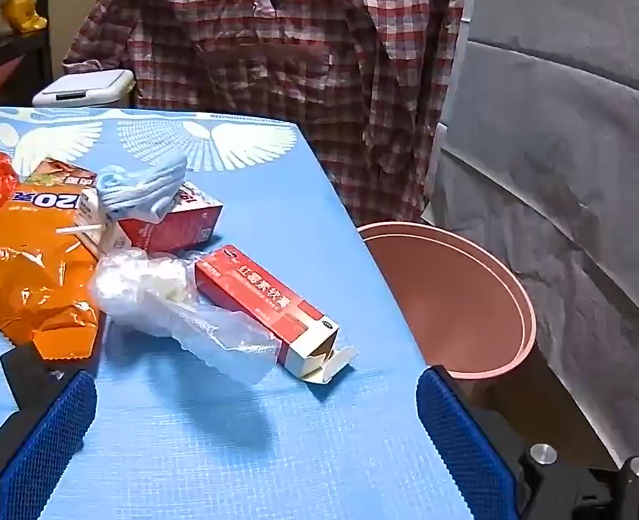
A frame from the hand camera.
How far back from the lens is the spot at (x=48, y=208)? It's 27.2cm away.
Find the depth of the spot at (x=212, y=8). It's 73.0cm away.
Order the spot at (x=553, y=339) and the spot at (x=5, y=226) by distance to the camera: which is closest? The spot at (x=5, y=226).
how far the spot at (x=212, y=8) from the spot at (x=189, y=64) I'd say 15.3cm.
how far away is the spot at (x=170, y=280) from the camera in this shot Roughly 22.5cm from the viewpoint.
